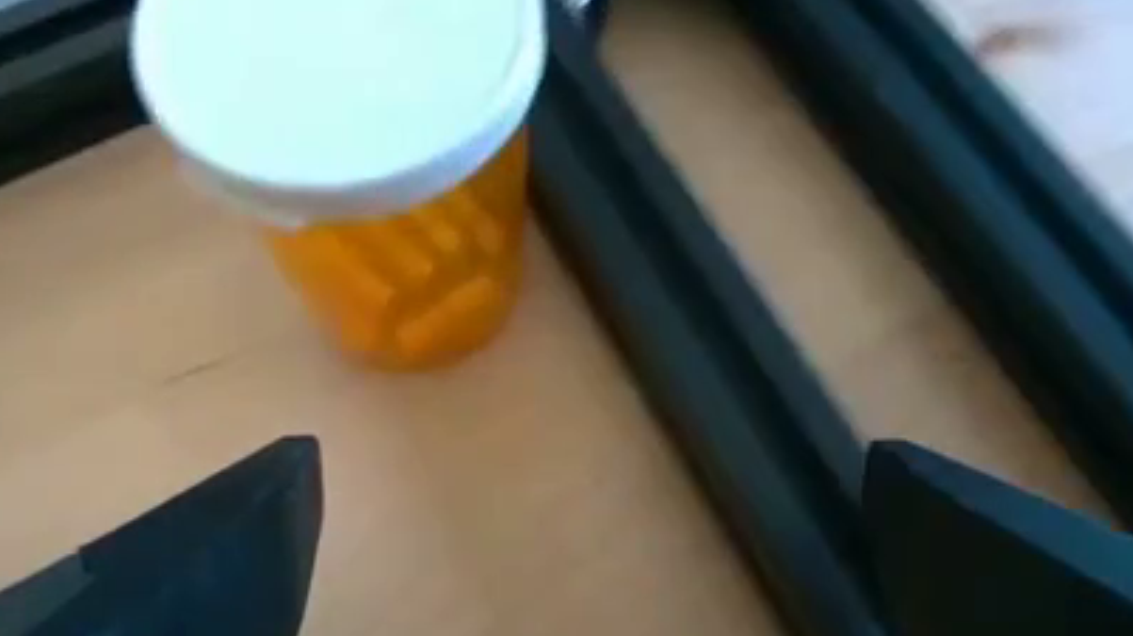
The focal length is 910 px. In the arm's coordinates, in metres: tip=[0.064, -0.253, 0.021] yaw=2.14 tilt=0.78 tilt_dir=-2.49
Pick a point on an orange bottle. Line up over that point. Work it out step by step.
Orange bottle: pixel (360, 106)
Going straight down, the gripper lands at: (601, 523)
Offset right in the picture ≈ -0.024 m
Offset up in the picture ≈ 0.031 m
Picture right, in the arm's axes = (cos(yaw), sin(yaw)) = (cos(2.14), sin(2.14)) = (-0.539, 0.842)
Picture up, in the arm's axes = (-sin(yaw), cos(yaw)) = (-0.842, -0.539)
Move = offset right * picture right + offset up * picture up = -0.024 * (-0.539, 0.842) + 0.031 * (-0.842, -0.539) = (-0.013, -0.037) m
Goal = tip + move = (0.064, -0.253) + (-0.013, -0.037) = (0.051, -0.290) m
Distance to move = sqrt((-0.013)^2 + (-0.037)^2) = 0.039 m
Lined up to begin with (within 0.02 m)? 0.039 >= 0.02, so no
